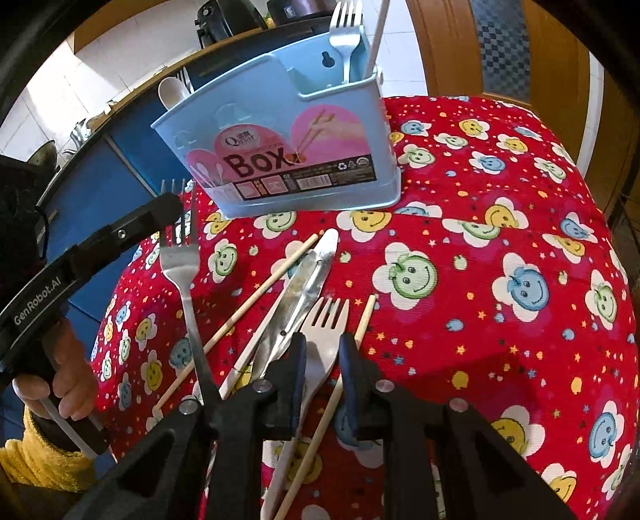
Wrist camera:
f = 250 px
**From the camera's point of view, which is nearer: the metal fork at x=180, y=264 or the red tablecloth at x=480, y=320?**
the red tablecloth

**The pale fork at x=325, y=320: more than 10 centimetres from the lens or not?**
yes

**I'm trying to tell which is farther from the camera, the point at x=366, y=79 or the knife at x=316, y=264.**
the knife at x=316, y=264

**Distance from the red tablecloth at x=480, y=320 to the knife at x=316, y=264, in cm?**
11.0 centimetres

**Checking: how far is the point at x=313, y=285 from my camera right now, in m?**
0.160 metres

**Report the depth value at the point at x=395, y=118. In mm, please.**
262 millimetres

